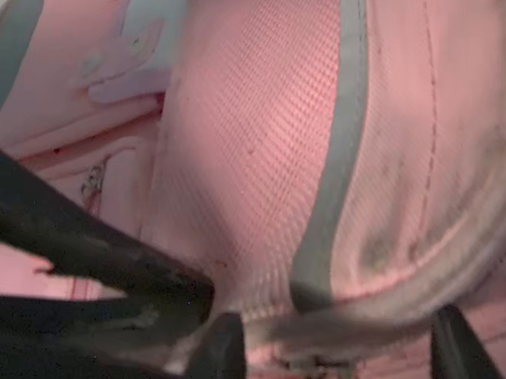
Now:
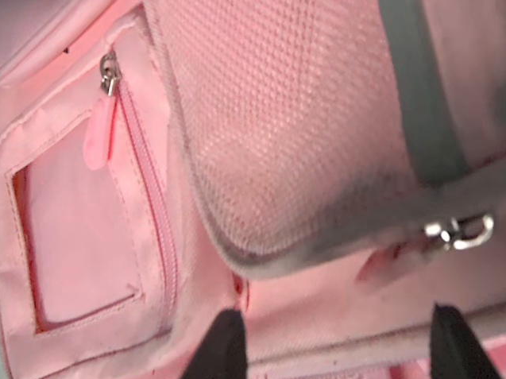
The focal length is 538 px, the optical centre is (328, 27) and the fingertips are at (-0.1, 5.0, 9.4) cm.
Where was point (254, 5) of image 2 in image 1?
[251, 163]
